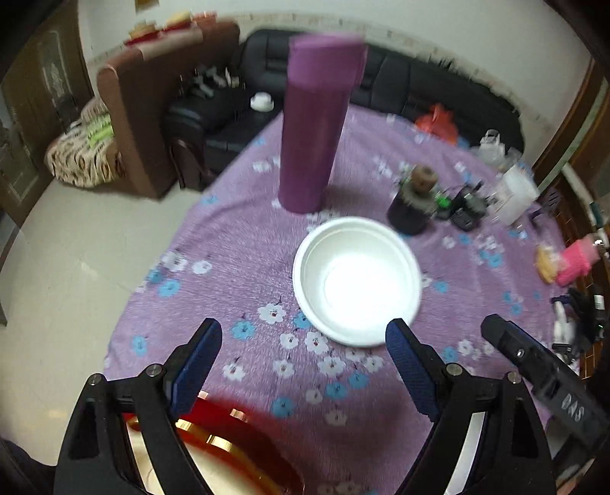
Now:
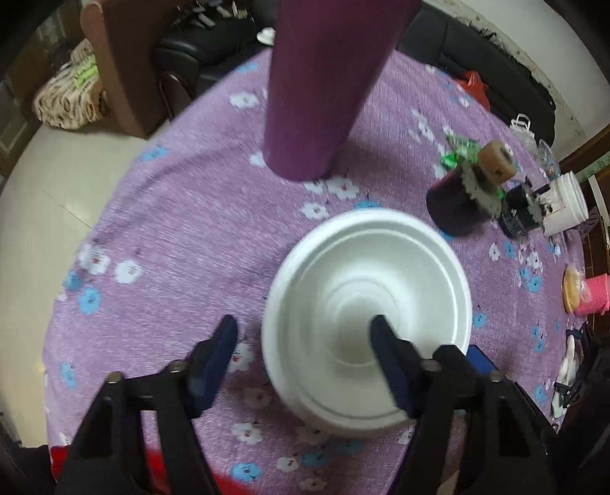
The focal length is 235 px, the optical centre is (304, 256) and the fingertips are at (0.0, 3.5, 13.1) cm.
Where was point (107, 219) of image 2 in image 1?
[186, 237]
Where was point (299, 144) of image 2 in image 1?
[300, 191]
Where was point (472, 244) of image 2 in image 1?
[426, 238]
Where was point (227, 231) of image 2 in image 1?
[265, 242]
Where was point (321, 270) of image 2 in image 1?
[320, 254]
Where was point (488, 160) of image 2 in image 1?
[416, 177]
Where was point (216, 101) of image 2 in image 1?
[244, 167]
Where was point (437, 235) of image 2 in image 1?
[388, 230]
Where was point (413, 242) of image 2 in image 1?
[371, 234]
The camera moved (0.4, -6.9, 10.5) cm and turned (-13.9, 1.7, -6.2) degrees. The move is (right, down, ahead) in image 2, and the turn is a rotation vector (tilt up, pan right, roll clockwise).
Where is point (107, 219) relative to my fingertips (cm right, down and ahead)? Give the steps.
Match in image 1: (186, 237)
Lens distortion: too large to triangulate
Depth by eye ~ 12.6 cm
Right of the camera ~ -14.5 cm
Down from the camera ~ -2.7 cm
Offset = (right, down, depth) - fingertips = (-14.5, -2.7, 12.6) - (0.0, 3.5, 13.1) = (-14.5, -6.2, -0.5) cm
Between the fingers? no
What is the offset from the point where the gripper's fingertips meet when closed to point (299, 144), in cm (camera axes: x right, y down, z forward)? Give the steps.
Match in image 1: (300, 191)
Lens distortion: too large to triangulate
Depth by eye ~ 14.4 cm
Right of the camera ~ -0.3 cm
Down from the camera ~ -7.5 cm
Offset = (right, down, depth) - fingertips = (-0.3, -7.5, 14.4) - (0.0, 3.5, 13.1) = (-0.3, -11.0, 1.3) cm
Between the fingers? no
